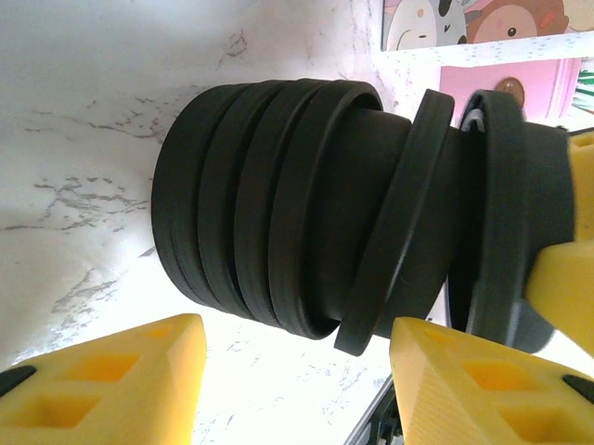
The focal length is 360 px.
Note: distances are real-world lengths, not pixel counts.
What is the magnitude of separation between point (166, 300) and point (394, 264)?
0.08 meters

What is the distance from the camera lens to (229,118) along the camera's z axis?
0.354 feet

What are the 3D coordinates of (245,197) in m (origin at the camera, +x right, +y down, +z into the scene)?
(-0.014, -0.007, 0.099)

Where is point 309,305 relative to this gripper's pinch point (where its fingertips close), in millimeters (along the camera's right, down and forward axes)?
(3, -6, 9)

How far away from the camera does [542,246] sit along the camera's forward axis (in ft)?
0.27

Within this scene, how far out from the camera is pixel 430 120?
9.1cm

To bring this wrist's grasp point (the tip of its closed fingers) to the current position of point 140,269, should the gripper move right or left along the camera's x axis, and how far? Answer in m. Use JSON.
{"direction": "left", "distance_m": 0.049}

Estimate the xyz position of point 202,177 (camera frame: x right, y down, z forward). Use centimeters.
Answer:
(-2.7, -1.3, 10.5)

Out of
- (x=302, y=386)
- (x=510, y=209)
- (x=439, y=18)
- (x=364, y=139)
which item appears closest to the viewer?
(x=510, y=209)

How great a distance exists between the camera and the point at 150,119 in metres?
0.11

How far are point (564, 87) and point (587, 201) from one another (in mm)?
402

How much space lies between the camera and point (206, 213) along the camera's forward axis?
0.10 meters

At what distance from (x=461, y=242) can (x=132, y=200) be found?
0.300 ft

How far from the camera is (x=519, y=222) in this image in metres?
0.08

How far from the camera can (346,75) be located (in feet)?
0.74

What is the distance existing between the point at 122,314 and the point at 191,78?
0.08 m

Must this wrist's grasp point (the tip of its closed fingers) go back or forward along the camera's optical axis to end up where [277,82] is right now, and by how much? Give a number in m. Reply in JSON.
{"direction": "forward", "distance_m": 0.022}

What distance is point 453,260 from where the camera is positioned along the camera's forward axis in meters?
0.09

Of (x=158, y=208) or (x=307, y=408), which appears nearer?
(x=158, y=208)

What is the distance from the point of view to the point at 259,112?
0.11 meters

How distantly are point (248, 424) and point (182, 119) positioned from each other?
0.487ft

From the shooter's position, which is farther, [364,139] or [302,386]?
[302,386]

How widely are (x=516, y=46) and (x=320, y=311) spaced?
0.829 feet

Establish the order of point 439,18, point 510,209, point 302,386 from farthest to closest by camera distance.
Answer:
point 439,18, point 302,386, point 510,209

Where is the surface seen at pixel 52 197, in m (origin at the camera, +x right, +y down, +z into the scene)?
(-0.059, -0.006, 0.087)

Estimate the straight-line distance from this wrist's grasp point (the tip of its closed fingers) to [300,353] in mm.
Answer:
136

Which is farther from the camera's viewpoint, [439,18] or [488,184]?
[439,18]
